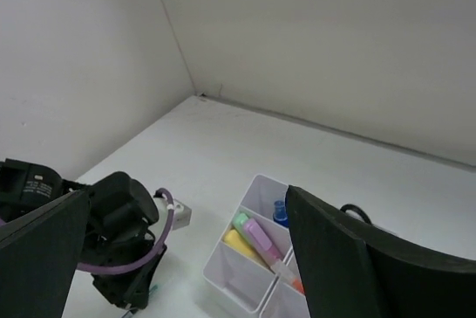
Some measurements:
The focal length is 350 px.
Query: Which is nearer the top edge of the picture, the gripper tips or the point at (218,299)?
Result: The gripper tips
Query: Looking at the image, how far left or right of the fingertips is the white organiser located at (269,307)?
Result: Right: 8.8 cm
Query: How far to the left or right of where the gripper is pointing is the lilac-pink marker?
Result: Right: 8.7 cm
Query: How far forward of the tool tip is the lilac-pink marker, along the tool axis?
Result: 11.4 cm
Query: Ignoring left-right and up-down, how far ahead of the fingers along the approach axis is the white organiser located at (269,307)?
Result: 3.6 cm
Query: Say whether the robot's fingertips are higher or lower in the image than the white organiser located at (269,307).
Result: Higher
